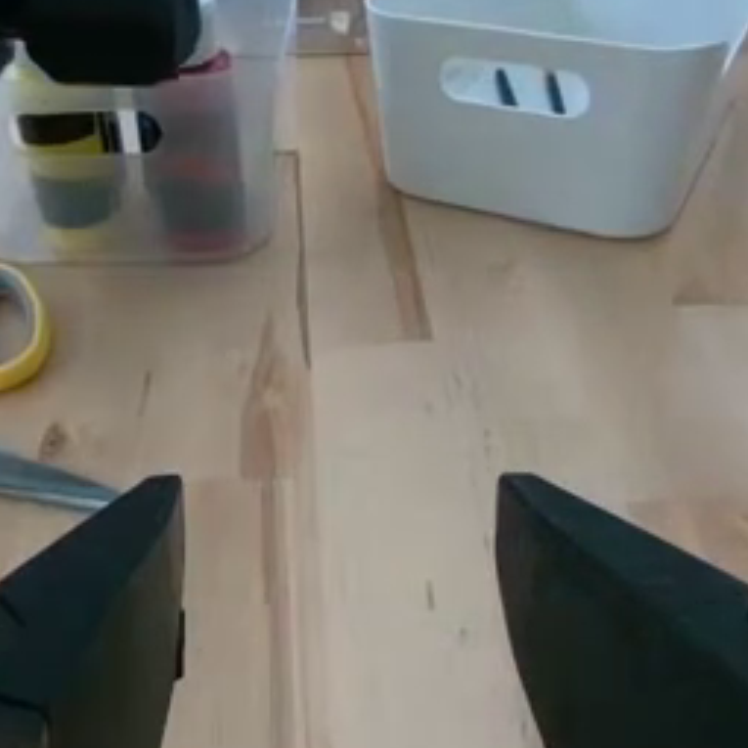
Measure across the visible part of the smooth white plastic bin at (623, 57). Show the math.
Actual size ≈ 12.9 cm
Edges: (373, 50), (727, 76)
Size in the image = √((727 - 373)² + (76 - 50)²) = 355 px
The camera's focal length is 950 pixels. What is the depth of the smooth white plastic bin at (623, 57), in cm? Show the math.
Depth = focal length × actual size / size in the image = 950 × 12.9 / 355 = 34.5 cm
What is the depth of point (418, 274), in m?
0.368
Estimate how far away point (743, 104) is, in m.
0.459
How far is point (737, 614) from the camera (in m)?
0.071
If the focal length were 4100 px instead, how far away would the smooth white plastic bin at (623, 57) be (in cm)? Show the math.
Depth = focal length × actual size / size in the image = 4100 × 12.9 / 355 = 149.0 cm
